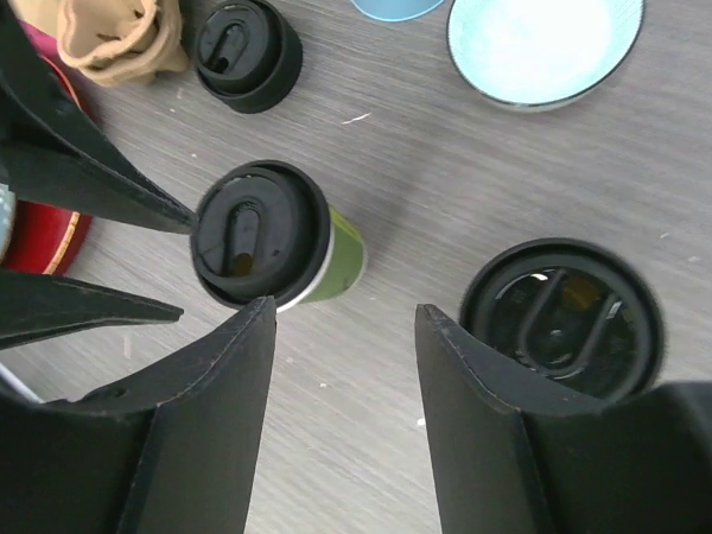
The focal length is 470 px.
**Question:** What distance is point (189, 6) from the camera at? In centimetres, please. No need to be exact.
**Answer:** 45 cm

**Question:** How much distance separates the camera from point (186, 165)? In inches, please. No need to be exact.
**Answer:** 17 in

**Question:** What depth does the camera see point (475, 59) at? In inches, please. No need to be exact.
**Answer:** 12 in

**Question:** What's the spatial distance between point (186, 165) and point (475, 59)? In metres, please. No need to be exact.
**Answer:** 0.27 m

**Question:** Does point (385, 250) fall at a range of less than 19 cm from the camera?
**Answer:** no

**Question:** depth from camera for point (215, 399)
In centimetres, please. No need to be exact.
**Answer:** 9 cm

